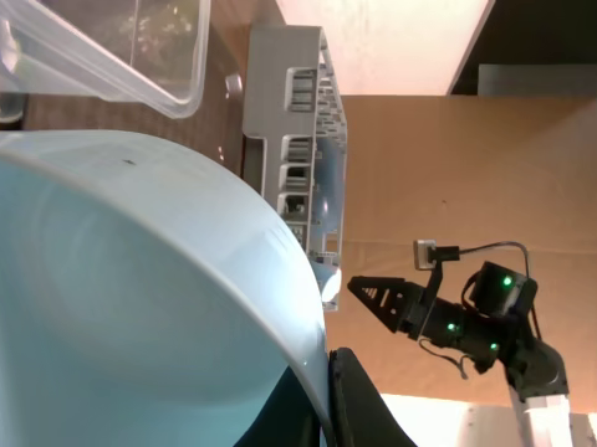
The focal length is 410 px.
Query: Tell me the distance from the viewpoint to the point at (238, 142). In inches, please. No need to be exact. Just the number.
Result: 22
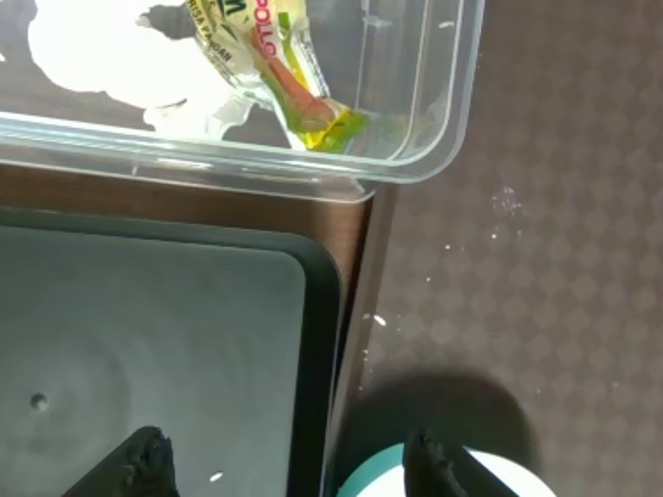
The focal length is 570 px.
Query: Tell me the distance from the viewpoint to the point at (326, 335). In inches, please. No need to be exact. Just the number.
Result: 11
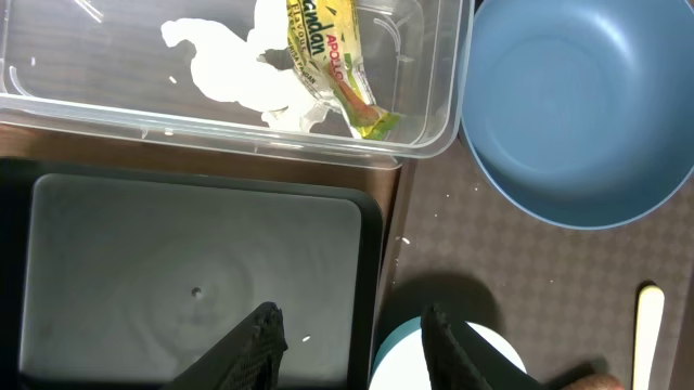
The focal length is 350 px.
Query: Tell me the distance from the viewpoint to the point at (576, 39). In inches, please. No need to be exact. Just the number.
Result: 12
